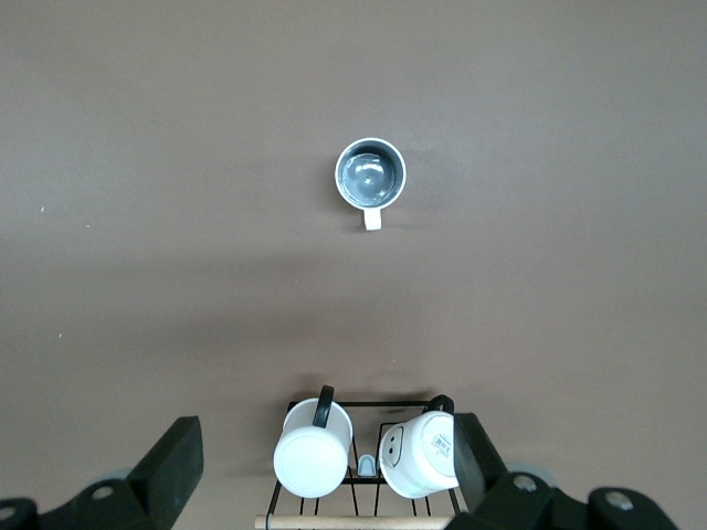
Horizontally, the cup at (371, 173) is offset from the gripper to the right.
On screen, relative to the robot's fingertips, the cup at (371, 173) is higher.
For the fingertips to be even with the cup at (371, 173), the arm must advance 0.42 m.
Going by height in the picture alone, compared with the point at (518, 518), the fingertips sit higher.
